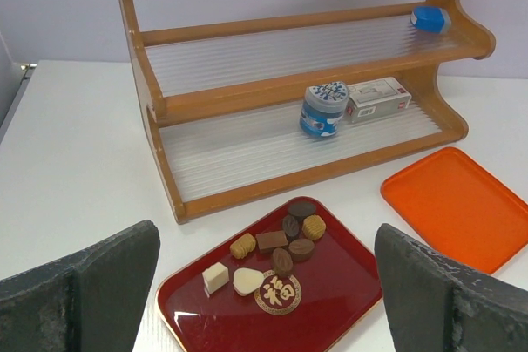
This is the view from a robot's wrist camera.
Input: Distance between end-effector fingertips and the chocolate @ (301, 247) (cm)? Answer in JSON.
Output: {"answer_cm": 31.9}
Input: Lateral shift needed to align the end effector with the red tray @ (252, 348) (cm)? Answer in JSON. Use signs: + is left.
Output: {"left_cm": 2.4}
Input: What distance separates the red tray @ (252, 348) from the camera (cm)? Answer in JSON.
Output: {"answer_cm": 39.5}
